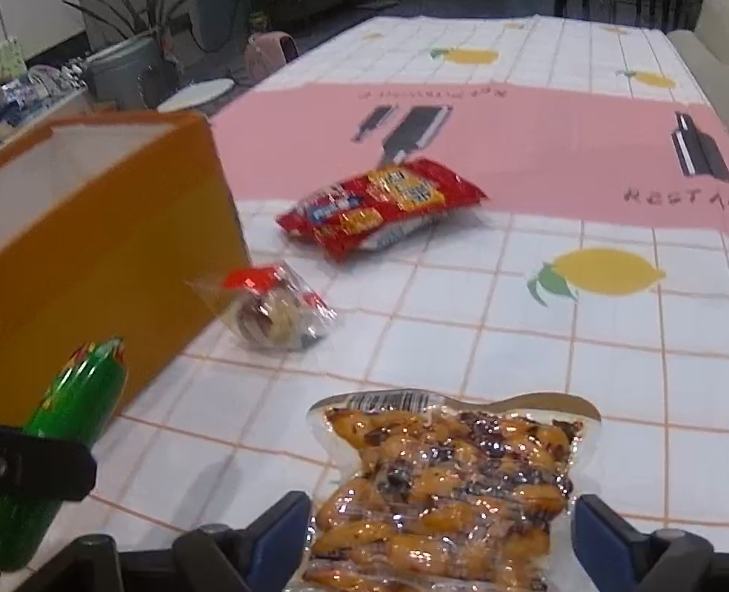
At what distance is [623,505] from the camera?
19.0cm

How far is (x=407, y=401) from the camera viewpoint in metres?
0.145

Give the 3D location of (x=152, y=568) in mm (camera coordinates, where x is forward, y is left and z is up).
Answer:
(77, 36, -42)

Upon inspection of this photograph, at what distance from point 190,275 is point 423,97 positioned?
1.251 ft

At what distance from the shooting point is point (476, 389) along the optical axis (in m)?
0.251

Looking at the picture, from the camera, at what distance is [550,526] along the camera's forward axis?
11.4 cm

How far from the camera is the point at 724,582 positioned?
6.4 centimetres

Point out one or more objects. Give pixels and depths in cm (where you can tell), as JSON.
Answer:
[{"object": "clear peanut pack", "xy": [446, 504]}, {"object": "tablecloth", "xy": [638, 378], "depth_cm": 23.9}]

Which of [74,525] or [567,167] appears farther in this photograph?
[567,167]

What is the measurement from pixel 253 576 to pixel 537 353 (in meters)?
0.202

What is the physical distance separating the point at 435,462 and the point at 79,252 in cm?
19.8

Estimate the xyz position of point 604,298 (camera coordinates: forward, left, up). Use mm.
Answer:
(287, -131, 1)

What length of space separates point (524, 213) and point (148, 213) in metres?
0.240

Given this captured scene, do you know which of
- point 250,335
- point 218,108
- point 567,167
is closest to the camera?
point 250,335

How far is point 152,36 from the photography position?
1.666 m

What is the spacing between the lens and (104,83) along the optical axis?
1.603 metres

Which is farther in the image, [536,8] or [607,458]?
[536,8]

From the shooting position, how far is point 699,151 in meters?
0.413
